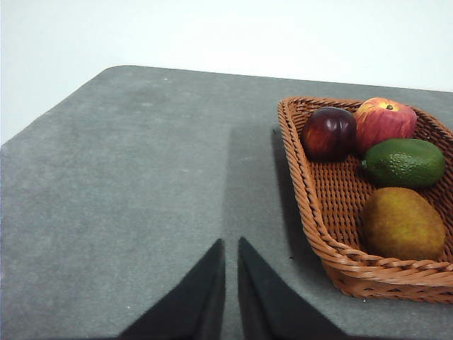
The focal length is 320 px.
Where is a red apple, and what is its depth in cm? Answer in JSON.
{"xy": [383, 118], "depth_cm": 36.1}
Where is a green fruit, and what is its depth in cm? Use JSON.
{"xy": [397, 162], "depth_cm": 32.4}
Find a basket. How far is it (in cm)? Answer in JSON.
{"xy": [333, 191], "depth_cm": 34.0}
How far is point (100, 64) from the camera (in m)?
0.70
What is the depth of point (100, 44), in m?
0.68
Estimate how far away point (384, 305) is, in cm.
24.0
